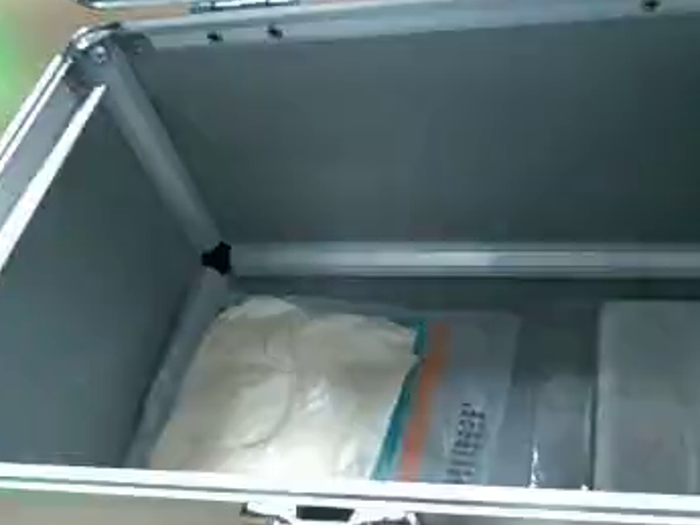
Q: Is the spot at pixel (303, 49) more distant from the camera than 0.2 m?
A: yes
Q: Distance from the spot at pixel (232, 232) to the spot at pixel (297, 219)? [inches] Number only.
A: 1.2
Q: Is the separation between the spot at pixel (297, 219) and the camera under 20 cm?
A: no
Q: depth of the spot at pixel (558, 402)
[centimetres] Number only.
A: 26.8
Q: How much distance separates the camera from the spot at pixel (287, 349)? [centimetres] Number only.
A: 30.5
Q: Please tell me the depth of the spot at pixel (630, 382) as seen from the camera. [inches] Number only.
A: 10.4
